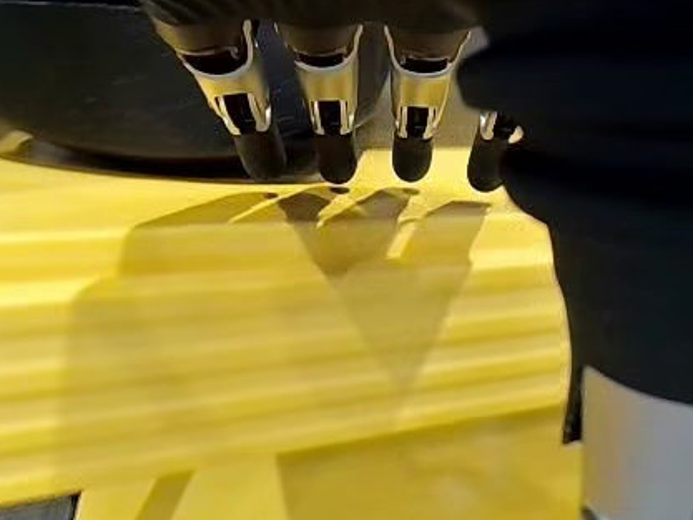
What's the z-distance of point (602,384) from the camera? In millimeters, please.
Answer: 62
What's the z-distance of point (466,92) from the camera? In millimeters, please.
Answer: 66
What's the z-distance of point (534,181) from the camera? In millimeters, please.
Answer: 60
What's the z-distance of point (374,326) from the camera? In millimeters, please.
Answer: 137
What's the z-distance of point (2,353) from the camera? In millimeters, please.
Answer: 114
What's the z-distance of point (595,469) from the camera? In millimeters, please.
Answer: 67
